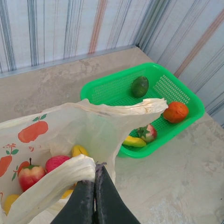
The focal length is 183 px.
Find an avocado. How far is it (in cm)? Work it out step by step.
Location: (140, 86)
Edge pixels: (137, 98), (140, 75)
Size in the image = √((140 − 137)² + (98 − 75)²) = 23 px
Actual size ≈ 8.2 cm
Distance = focal length × actual size / size in the image = 183 × 8.2 / 23 = 65.2 cm
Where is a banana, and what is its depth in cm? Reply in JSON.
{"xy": [134, 141], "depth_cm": 53.3}
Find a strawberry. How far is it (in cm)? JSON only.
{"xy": [148, 133], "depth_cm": 54.1}
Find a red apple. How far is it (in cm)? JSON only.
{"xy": [30, 176], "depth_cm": 40.1}
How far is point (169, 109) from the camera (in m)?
0.619
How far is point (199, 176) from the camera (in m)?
0.548
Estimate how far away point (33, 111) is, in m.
0.563
